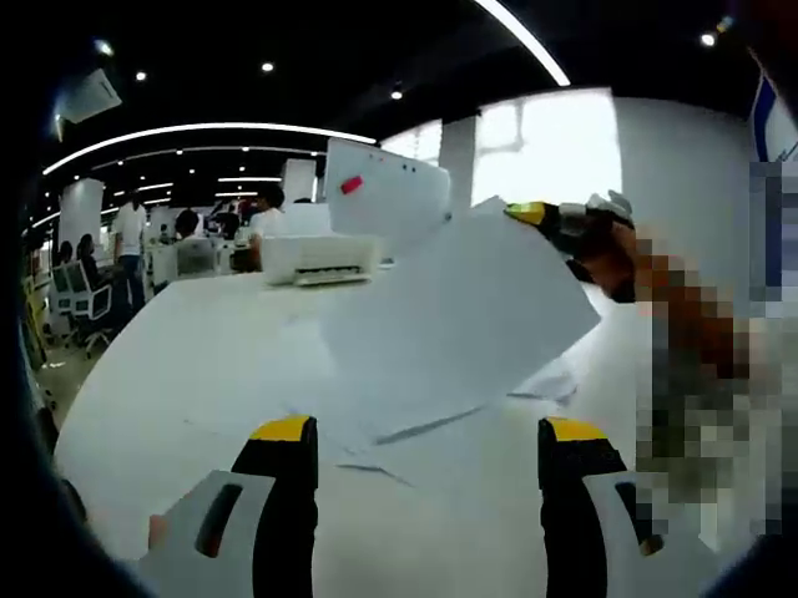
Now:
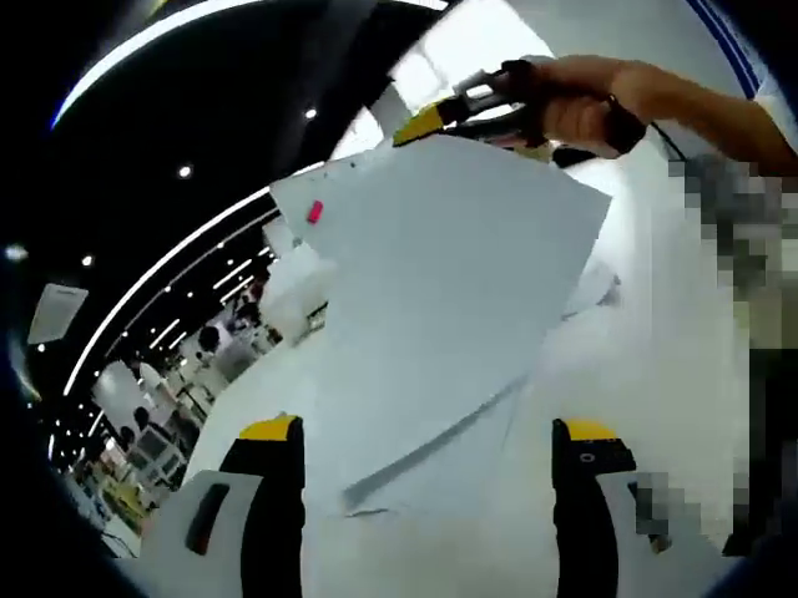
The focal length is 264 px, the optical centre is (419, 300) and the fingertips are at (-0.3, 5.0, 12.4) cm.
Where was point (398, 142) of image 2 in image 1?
[509, 212]
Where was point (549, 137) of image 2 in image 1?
[586, 264]
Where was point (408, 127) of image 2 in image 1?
[525, 212]
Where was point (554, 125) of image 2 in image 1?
[595, 263]
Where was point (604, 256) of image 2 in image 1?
[571, 367]
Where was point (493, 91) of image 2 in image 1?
[579, 221]
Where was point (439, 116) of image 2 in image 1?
[543, 216]
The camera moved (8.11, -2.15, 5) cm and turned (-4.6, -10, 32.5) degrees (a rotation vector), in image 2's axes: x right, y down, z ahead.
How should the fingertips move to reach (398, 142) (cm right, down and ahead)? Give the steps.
Same point in image 1: (509, 212)
Lens distortion: significant, but it mostly cancels in the depth
Without the rotation = (509, 212) rotated by (4.6, 10, -32.5) degrees = (490, 131)
Disparity in x = 490 − 398 = 92 px
Pixels from centre = 490 − 419 = 71 px
Depth = (focal length × move right − pixels from centre × move ahead) ÷ disparity = (264 × 8.11 − 71 × 5) ÷ 92 = (2141.04 − 355) ÷ 92 = 1786.04 ÷ 92 = 19.4 cm
Right of the camera ≈ -1.8 cm
Down from the camera ≈ -13.4 cm
Offset = (right, down, depth) − fingertips = (-1.8, -13.4, 19.4) − (-0.3, 5.0, 12.4) = (-1.5, -18.4, 7.0) cm
If I closed now, would that point be between the fingertips? no
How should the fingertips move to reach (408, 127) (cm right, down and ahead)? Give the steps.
Same point in image 1: (525, 212)
Lens distortion: too large to triangulate
Depth ≈ 18.1 cm
Right of the camera ≈ -0.9 cm
Down from the camera ≈ -14.1 cm
Offset = (right, down, depth) − fingertips = (-0.9, -14.1, 18.1) − (-0.3, 5.0, 12.4) = (-0.6, -19.1, 5.7) cm
If I closed now, would that point be between the fingertips? no
